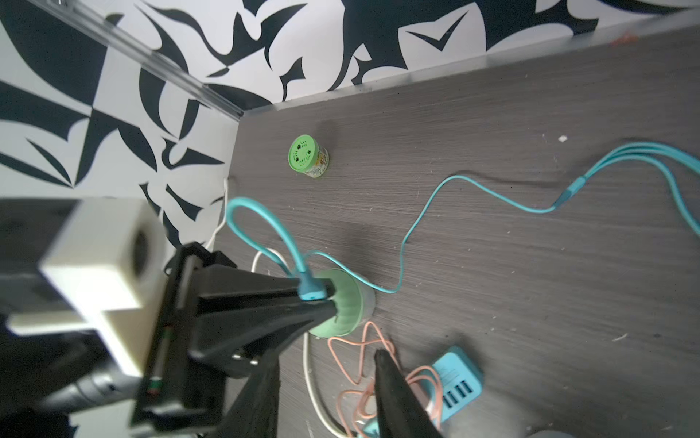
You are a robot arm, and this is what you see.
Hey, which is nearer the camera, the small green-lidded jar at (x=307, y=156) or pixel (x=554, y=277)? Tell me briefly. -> It looks like pixel (x=554, y=277) is nearer.
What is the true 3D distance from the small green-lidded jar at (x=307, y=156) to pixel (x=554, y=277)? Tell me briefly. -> They're about 396 millimeters apart.
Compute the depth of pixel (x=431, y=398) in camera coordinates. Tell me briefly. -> I'd say 302 millimeters.
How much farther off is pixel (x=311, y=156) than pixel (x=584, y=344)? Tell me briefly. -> 195 millimeters more distance.
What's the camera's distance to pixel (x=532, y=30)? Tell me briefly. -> It's 330 millimeters away.
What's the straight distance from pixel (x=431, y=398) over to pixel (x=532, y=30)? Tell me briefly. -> 469 millimeters
